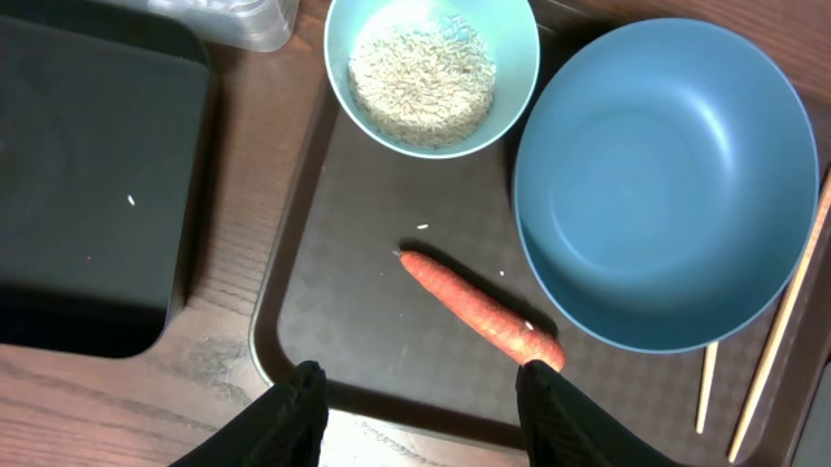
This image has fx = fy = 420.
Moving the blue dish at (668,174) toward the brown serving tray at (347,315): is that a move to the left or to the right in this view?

Left.

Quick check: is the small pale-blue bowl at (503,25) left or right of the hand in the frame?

Right.

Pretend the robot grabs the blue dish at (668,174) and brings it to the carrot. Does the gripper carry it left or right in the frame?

Left.

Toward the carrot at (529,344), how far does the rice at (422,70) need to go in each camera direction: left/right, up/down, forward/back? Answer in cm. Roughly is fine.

7 centimetres right / 17 centimetres down / 1 centimetre forward.

